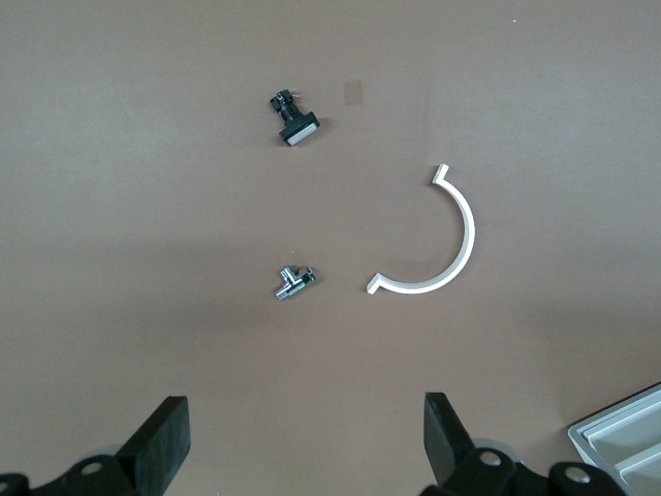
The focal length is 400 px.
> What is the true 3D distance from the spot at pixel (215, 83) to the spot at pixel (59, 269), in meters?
0.346 meters
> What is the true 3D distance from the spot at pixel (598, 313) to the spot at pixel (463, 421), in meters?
0.243 meters
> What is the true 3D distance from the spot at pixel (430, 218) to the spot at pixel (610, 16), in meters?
0.323 meters
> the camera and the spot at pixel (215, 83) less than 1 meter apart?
yes
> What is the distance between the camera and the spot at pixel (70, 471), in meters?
0.101 meters
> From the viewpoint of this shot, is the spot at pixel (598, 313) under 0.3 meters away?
no
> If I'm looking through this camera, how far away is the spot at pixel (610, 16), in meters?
0.483 meters
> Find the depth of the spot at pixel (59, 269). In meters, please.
0.569 meters
